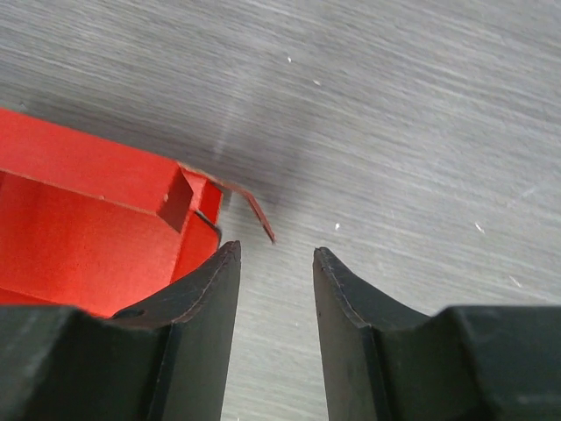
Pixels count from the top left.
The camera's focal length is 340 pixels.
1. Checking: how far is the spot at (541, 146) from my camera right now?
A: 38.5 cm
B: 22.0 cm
B
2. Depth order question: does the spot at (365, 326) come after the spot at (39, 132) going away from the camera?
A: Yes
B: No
B
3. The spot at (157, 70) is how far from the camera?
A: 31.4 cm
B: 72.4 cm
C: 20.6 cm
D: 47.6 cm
C
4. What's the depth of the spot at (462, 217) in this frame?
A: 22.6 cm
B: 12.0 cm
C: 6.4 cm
A
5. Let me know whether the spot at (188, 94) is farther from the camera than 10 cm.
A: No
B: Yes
B
